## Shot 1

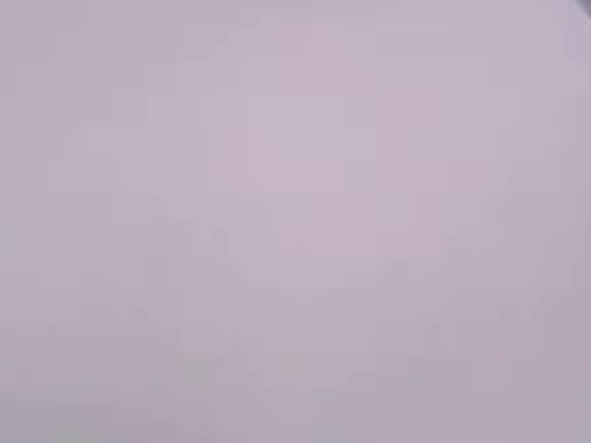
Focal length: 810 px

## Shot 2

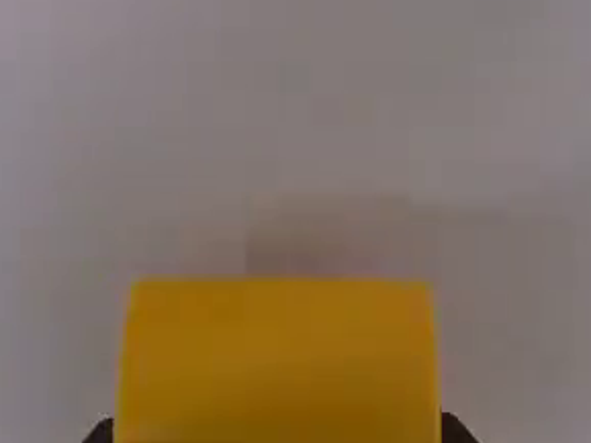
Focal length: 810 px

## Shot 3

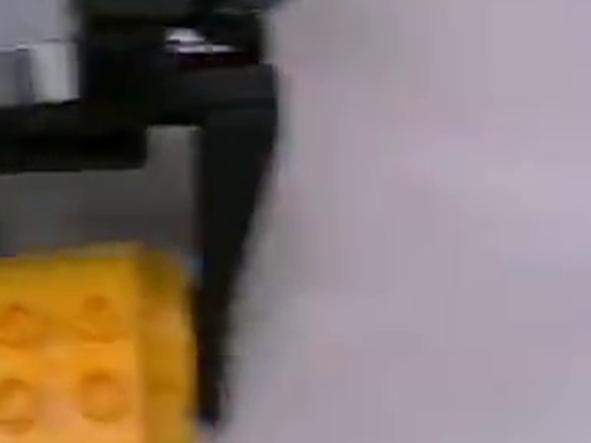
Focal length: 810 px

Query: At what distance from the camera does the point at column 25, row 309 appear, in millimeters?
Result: 163
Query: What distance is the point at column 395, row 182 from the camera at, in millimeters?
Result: 262
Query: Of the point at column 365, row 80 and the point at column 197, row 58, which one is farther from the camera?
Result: point at column 365, row 80
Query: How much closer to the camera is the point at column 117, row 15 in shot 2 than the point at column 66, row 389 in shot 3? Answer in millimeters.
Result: 68
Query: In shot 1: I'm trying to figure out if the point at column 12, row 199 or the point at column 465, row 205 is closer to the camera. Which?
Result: point at column 12, row 199
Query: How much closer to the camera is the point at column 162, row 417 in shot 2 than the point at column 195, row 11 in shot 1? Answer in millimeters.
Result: 221
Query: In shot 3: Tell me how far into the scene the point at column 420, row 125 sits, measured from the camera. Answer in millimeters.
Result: 277
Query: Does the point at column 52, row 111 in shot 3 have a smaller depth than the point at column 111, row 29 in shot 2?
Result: No
